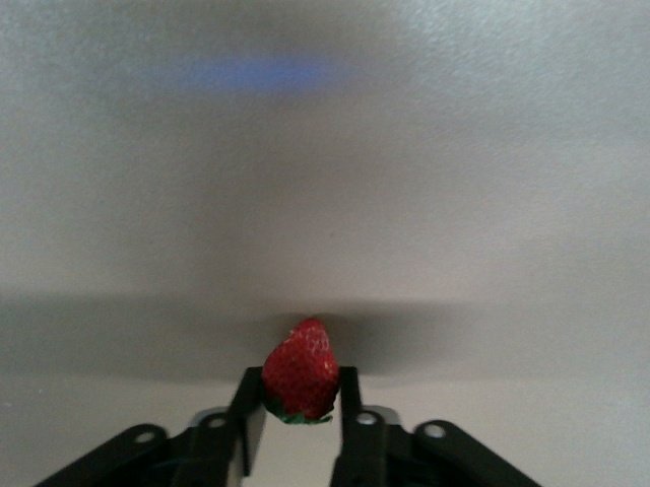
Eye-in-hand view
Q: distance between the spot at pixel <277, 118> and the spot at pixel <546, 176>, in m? 0.09
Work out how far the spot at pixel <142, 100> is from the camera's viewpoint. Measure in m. 0.11
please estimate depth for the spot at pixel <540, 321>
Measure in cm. 15
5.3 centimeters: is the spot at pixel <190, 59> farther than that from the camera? Yes
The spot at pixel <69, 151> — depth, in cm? 12
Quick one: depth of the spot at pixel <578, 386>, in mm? 168
